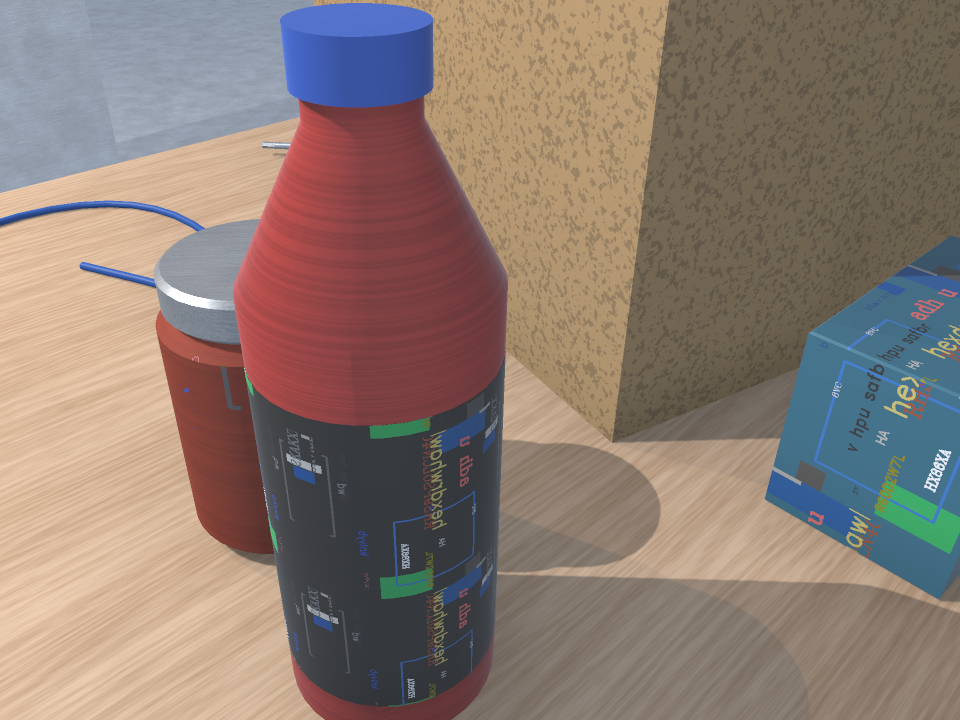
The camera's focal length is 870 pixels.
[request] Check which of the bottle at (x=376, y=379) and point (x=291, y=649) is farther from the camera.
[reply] That's point (x=291, y=649).
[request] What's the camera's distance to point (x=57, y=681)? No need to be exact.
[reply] It's roughly 26 centimetres from the lens.
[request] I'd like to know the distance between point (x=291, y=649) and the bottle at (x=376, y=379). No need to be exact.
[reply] Roughly 11 centimetres in a straight line.
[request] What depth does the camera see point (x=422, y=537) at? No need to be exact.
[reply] Close to 21 centimetres.
